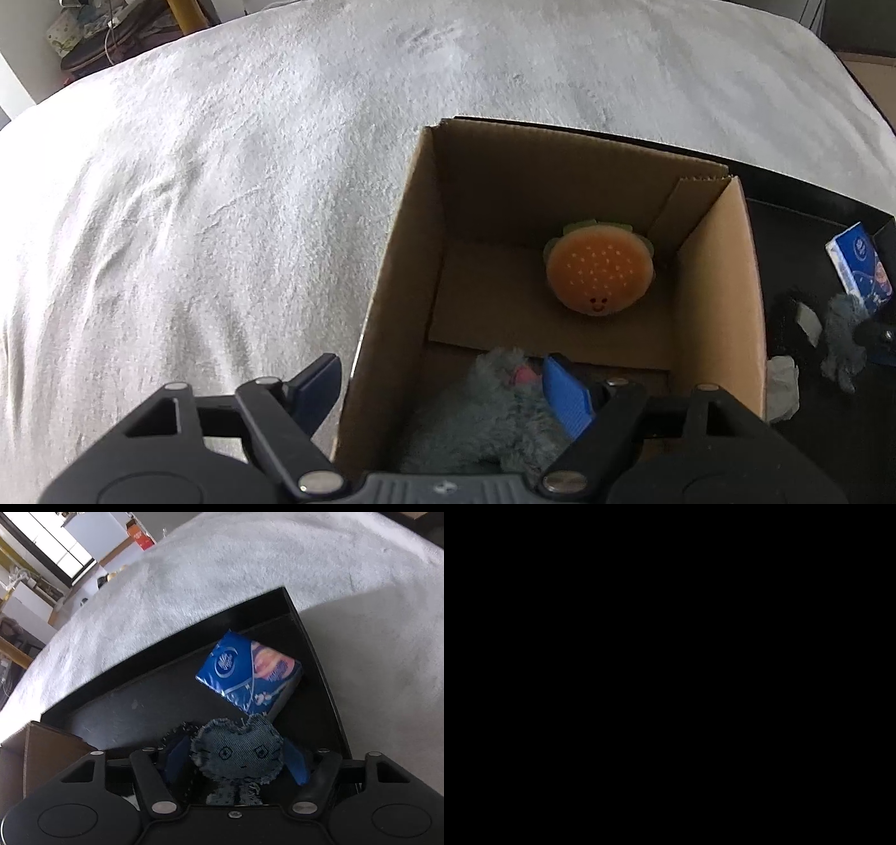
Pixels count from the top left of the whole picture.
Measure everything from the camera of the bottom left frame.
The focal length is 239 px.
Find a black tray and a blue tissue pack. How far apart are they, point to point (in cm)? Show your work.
Black tray: pixel (126, 700), depth ≈ 23.7 cm
Blue tissue pack: pixel (248, 675), depth ≈ 16.2 cm
Offset across the image ≈ 12.7 cm
Depth offset = 23.7 - 16.2 = 7.5 cm
Straight-line distance = √(offset across the image² + depth offset²) = √(12.7² + 7.5²) = 14.7 cm
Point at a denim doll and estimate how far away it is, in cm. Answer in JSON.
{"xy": [237, 754], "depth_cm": 14.3}
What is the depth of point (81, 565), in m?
2.272
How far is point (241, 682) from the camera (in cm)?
16.2
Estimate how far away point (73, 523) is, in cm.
151.8
